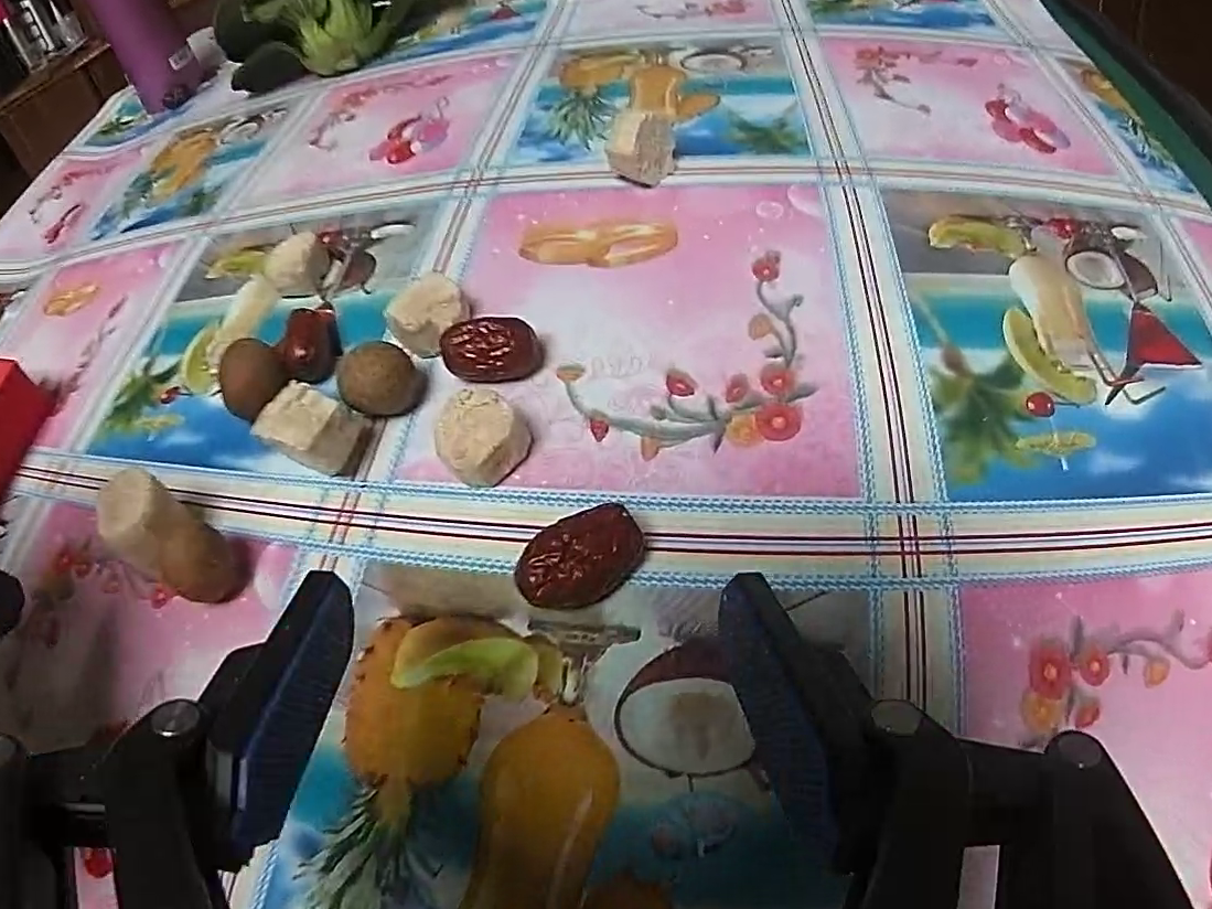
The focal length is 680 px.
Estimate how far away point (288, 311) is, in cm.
24.0
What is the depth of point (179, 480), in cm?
20.0
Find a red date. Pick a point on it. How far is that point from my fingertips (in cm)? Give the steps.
Where the fingertips would meet: pixel (541, 591), depth ≈ 12.9 cm
Red date: pixel (577, 562), depth ≈ 14.1 cm
Forward = object depth - fingertip depth = 14.1 - 12.9 = 1.2 cm
Right of the fingertips ≈ 0.8 cm
Down from the fingertips ≈ -0.3 cm
Total distance = sqrt(forward^2 + right^2 + down^2) = sqrt(1.2^2 + 0.8^2 + (-0.3)^2) = 1.5 cm
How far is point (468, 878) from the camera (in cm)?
11.2
